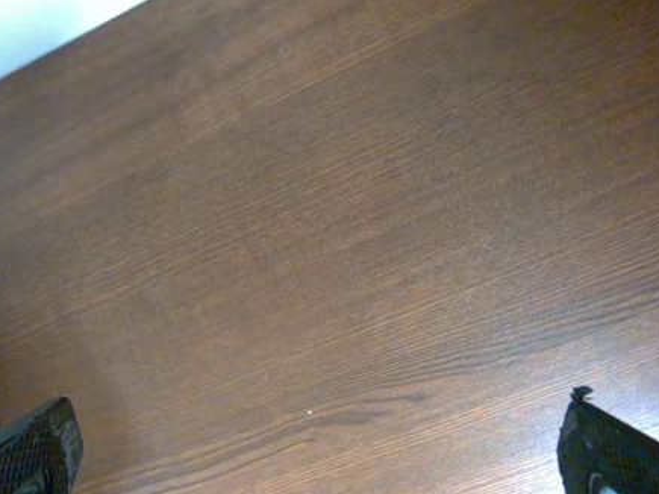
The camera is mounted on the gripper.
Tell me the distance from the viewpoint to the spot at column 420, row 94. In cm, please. Roughly 40.7 centimetres from the viewpoint.
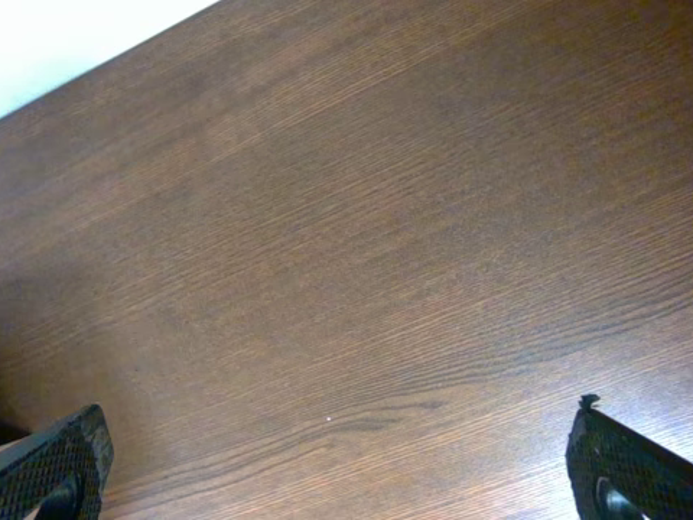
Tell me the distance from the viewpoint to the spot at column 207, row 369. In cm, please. Roughly 42.0 centimetres from the viewpoint.
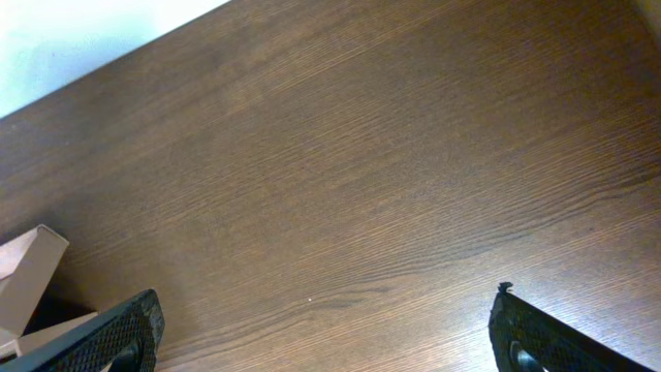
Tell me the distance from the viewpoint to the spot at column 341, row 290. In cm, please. Roughly 39.5 centimetres from the viewpoint.
